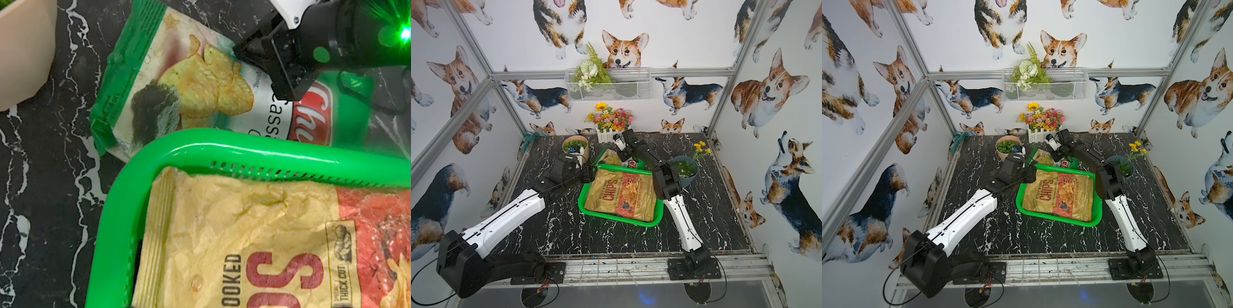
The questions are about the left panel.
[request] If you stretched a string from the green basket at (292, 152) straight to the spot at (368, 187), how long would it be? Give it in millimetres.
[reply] 75mm
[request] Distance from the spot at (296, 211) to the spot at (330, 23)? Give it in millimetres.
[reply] 141mm
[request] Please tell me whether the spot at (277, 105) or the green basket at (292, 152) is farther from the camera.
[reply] the spot at (277, 105)
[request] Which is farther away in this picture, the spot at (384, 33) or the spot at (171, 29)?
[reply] the spot at (171, 29)
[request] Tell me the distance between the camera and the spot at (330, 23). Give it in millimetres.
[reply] 263mm
